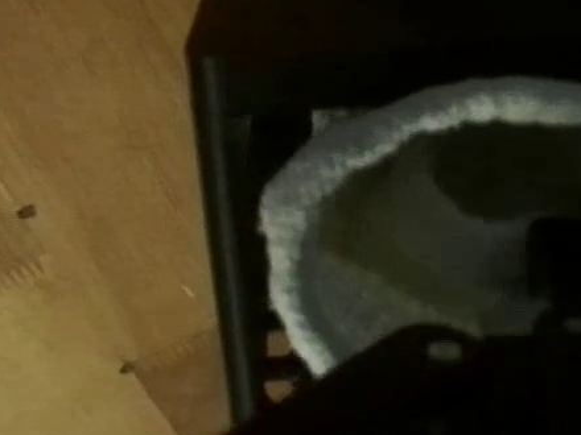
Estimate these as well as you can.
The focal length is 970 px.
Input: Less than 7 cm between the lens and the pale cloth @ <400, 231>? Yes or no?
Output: No
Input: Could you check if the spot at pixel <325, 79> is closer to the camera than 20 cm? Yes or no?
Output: Yes
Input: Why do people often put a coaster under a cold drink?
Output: It keeps moisture from the glass from marking the table.
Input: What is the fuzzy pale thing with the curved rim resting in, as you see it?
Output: a black frame or container
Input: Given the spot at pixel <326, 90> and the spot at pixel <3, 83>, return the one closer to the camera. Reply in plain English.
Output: the spot at pixel <326, 90>
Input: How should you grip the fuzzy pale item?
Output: gently, by its soft rim
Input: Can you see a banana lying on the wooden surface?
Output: no, there isn't one
